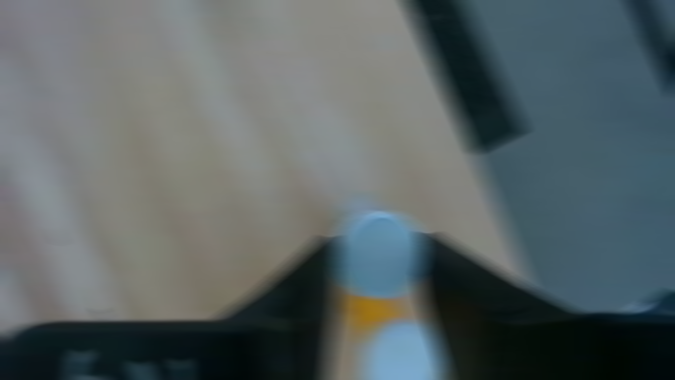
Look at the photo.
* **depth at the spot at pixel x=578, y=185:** 113.0cm
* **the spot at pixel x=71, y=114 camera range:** 16.4cm
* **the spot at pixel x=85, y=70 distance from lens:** 16.6cm
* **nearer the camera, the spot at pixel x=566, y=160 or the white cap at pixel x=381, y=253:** the white cap at pixel x=381, y=253
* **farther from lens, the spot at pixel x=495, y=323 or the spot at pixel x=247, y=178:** the spot at pixel x=247, y=178
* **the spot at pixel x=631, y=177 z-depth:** 115.0cm
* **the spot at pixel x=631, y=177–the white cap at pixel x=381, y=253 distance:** 143.3cm
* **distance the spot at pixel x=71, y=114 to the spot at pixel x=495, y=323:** 20.0cm
